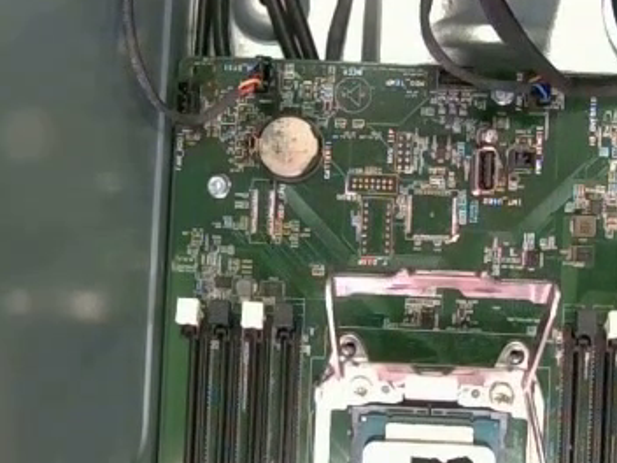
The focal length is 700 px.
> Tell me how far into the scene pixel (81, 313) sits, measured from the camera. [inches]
approximately 7.6 in
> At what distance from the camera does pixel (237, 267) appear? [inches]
approximately 9.5 in
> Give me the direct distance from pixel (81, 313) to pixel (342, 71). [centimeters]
approximately 11.1 cm
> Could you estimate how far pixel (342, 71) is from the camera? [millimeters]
approximately 234 mm
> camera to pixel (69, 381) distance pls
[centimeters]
approximately 18.8 cm
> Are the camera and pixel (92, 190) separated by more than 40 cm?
no
